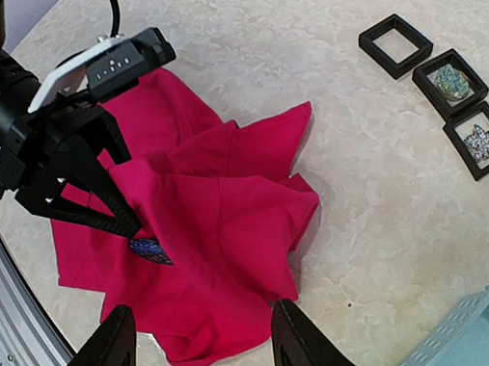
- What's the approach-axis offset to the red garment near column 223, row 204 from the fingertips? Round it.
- approximately 14 cm
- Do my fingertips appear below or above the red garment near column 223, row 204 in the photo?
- below
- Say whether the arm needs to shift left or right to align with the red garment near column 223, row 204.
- right
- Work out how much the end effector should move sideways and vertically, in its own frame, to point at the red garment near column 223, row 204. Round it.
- 2 cm to the right / 5 cm down
